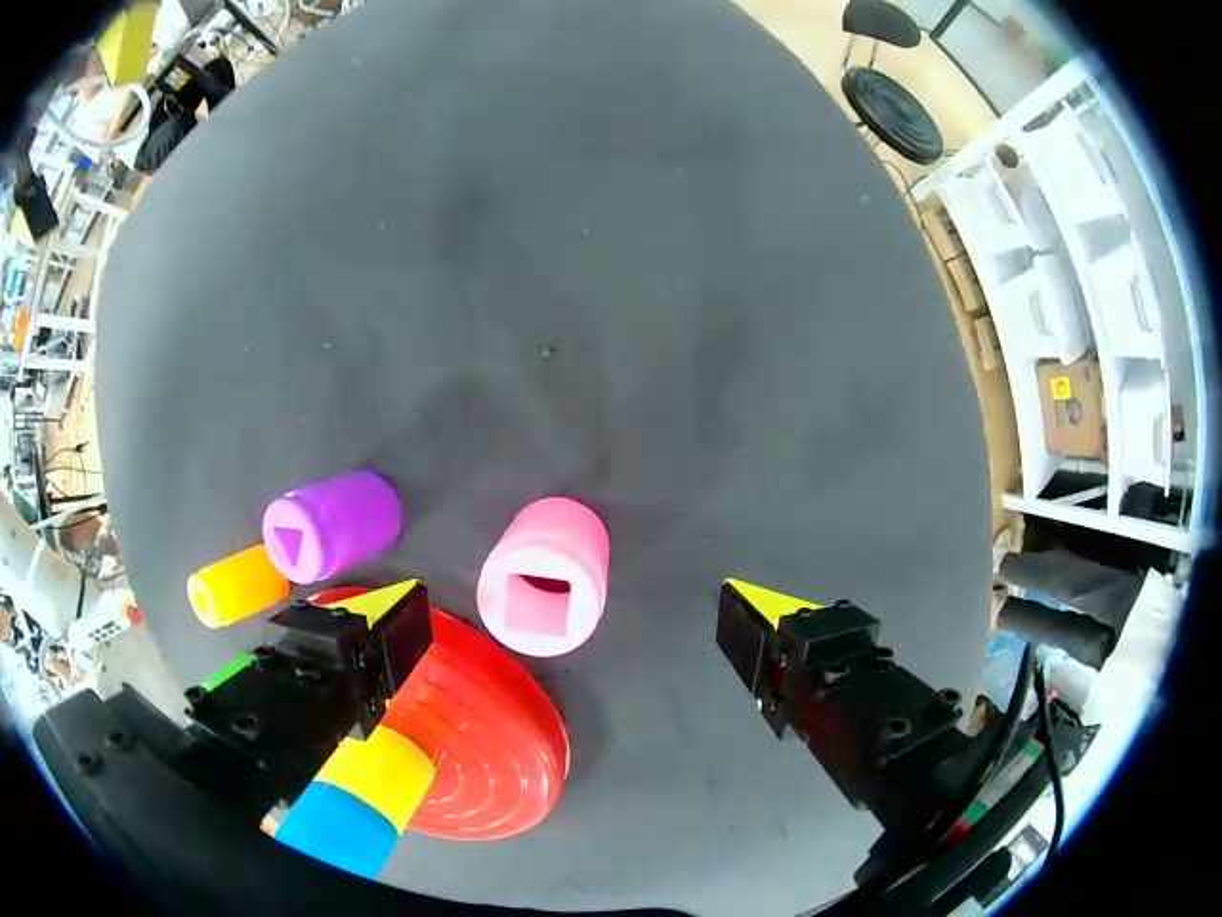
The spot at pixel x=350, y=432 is 0.00 metres above the tabletop.
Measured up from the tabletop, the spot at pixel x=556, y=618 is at 0.05 metres.
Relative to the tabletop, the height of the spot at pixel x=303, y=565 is 0.05 metres.
